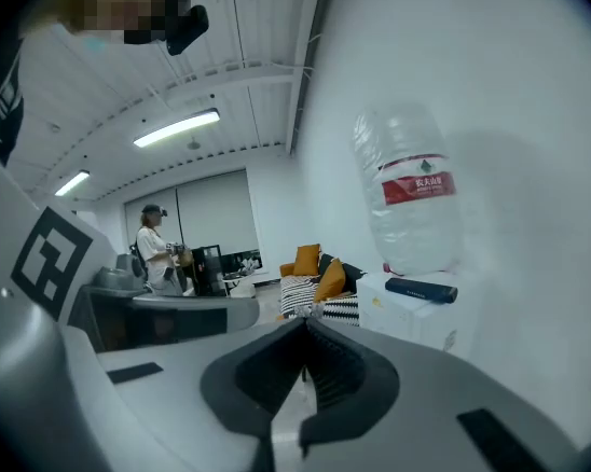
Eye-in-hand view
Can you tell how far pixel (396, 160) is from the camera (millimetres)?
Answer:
319 millimetres
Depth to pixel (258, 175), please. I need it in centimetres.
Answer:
323.8 centimetres
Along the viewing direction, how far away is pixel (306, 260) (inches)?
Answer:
92.3 inches
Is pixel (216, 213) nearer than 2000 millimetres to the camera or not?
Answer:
nope
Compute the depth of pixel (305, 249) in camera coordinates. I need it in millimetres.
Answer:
2488 millimetres
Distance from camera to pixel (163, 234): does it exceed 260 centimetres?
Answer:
yep
